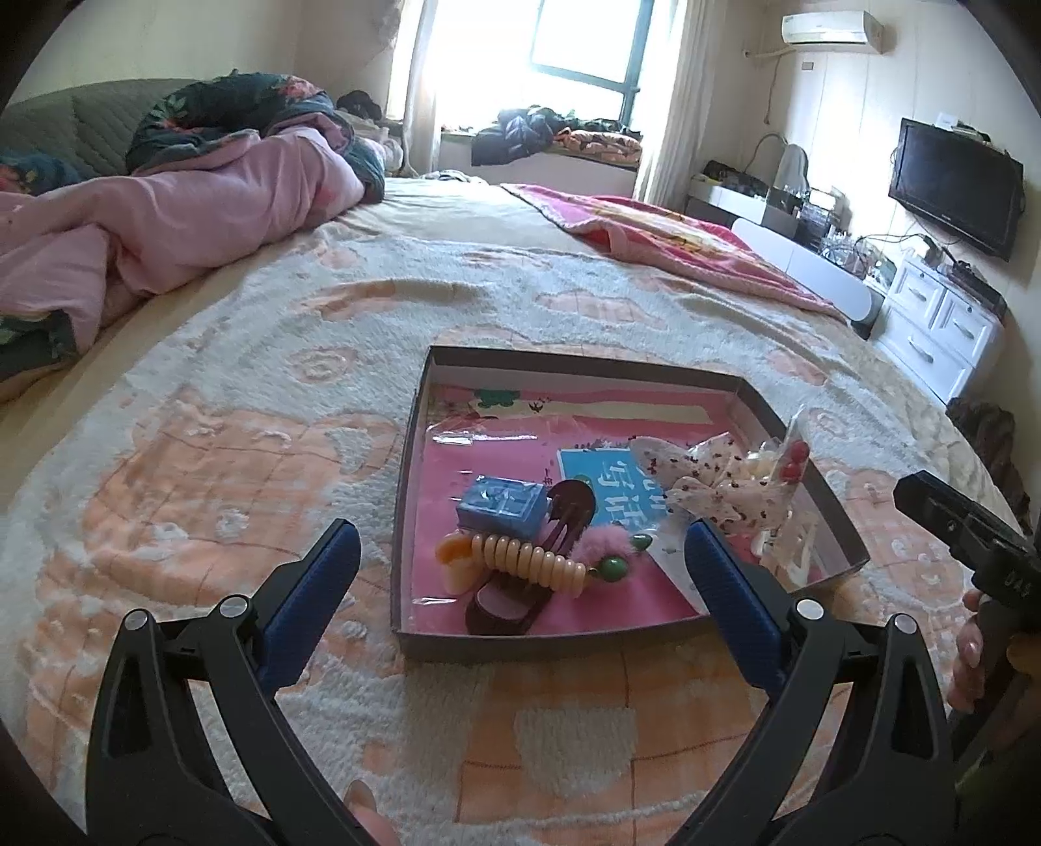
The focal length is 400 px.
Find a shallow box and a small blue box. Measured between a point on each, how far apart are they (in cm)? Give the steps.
Shallow box: at (493, 412), depth ≈ 30.9 cm
Small blue box: at (496, 506), depth ≈ 20.2 cm
Offset across the image ≈ 4.9 cm
Depth offset = 30.9 − 20.2 = 10.7 cm
Distance = √(offset across the image² + depth offset²) = √(4.9² + 10.7²) = 11.8 cm
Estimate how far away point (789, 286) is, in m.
0.90
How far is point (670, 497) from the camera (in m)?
0.21
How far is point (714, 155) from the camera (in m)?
2.29
